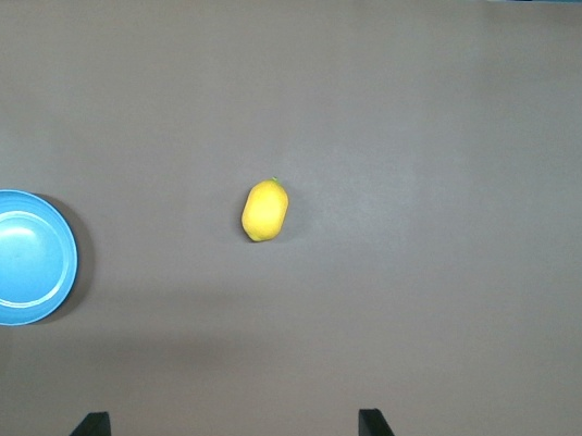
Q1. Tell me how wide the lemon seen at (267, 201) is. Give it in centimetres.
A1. Approximately 5.5 centimetres.

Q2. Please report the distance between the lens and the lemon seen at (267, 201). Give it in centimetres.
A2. Approximately 55.8 centimetres.

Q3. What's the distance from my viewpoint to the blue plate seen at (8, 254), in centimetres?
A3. Approximately 61.5 centimetres.

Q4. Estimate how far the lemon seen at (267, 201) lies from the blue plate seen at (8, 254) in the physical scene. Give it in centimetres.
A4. Approximately 39.1 centimetres.

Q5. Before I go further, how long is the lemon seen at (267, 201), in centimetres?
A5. Approximately 8.9 centimetres.

